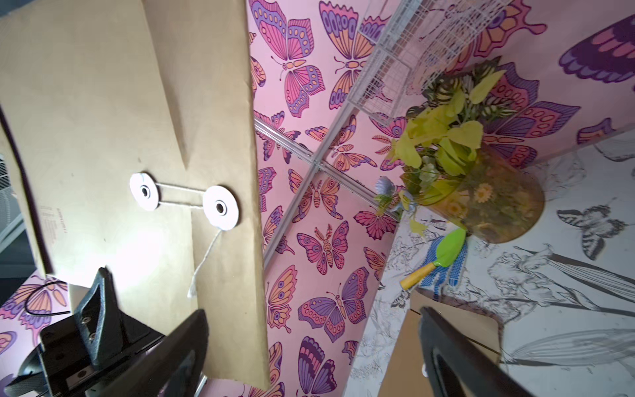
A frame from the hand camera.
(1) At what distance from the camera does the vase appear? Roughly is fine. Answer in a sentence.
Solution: The depth is 404 mm.
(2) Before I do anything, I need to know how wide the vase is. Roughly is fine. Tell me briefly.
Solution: Roughly 146 mm.
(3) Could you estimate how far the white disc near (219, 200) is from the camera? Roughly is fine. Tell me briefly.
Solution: Looks like 113 mm.
